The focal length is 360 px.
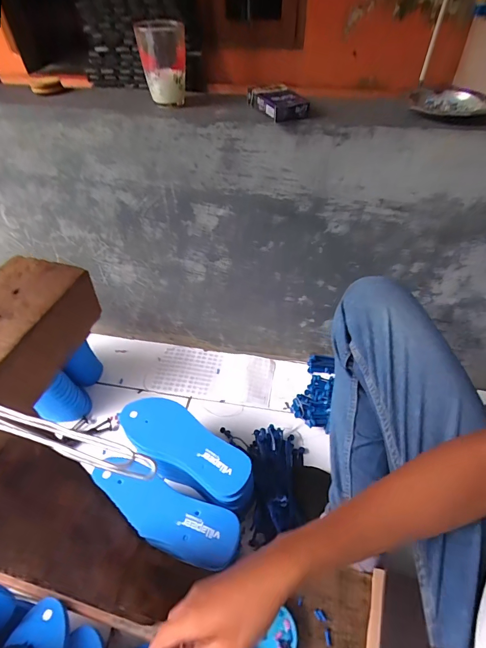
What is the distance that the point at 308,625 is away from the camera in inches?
18.20

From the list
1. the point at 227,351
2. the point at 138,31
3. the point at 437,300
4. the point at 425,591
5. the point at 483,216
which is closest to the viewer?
the point at 425,591

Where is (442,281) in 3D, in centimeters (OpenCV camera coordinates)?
(33.9, -7.3, 61.4)

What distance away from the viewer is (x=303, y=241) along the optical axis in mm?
617

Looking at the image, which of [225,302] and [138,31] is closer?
[138,31]

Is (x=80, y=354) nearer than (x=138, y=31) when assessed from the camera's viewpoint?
No

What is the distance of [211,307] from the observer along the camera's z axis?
783mm

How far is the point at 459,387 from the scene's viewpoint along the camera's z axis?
1.437ft

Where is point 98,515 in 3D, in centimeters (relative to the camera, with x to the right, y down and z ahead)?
(-12.1, 16.1, 30.4)

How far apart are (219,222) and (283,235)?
0.11 m

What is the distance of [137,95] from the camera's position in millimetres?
537

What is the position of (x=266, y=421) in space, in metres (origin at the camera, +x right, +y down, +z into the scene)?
(0.049, 0.207, 0.764)

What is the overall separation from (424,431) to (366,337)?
0.422ft

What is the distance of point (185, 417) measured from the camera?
0.61 meters

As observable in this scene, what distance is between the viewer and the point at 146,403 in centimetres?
63.9

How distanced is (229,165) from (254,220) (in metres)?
0.10

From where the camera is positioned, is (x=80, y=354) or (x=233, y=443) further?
(x=80, y=354)

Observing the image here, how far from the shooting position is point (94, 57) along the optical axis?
1.79 metres

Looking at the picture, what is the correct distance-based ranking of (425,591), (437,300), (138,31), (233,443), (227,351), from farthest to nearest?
(227,351), (233,443), (437,300), (138,31), (425,591)

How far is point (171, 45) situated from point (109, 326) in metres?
0.60

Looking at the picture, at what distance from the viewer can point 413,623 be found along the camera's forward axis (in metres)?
0.52

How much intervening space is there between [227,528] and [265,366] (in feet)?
1.29

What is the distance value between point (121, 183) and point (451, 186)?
510 millimetres
